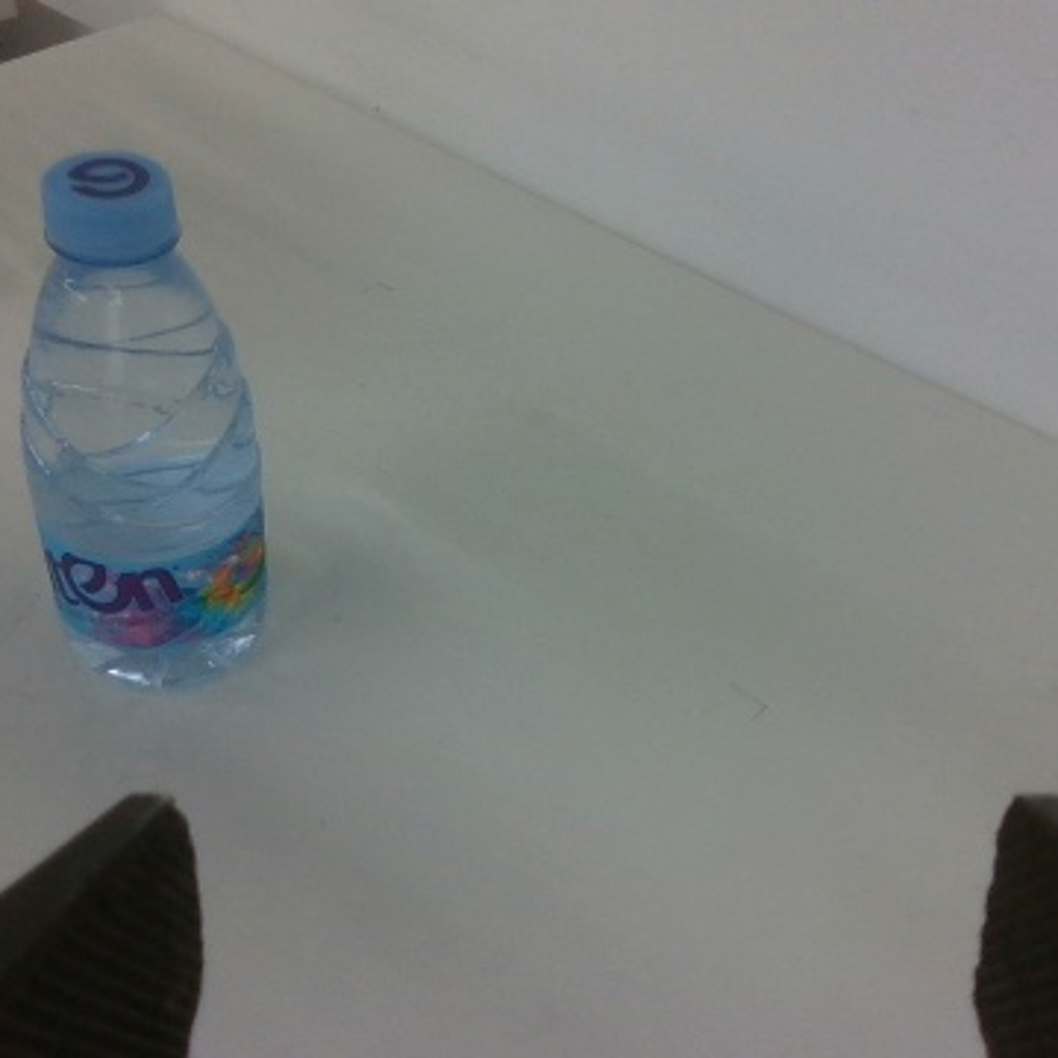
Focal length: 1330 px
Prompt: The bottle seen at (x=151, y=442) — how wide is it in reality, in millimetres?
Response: 62

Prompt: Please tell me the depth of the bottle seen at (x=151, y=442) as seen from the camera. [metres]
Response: 0.357

